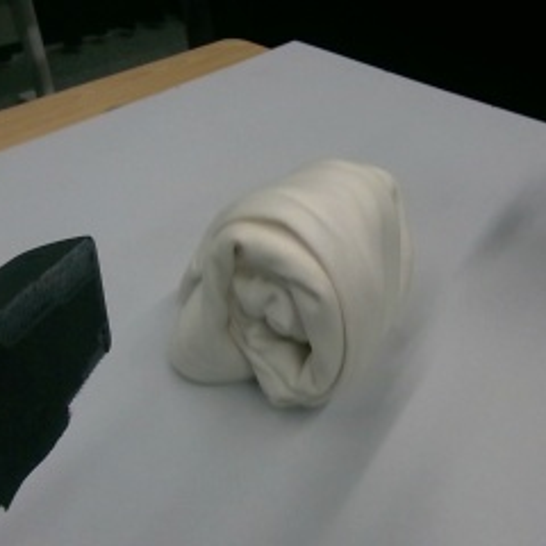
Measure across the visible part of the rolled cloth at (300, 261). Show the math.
True size ≈ 10.5 cm
Edge pixels: (262, 391), (330, 162)
Size in pixels = √((330 - 262)² + (391 - 162)²) = 239 px
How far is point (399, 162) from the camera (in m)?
0.421
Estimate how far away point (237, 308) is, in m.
0.205
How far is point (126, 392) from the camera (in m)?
0.231
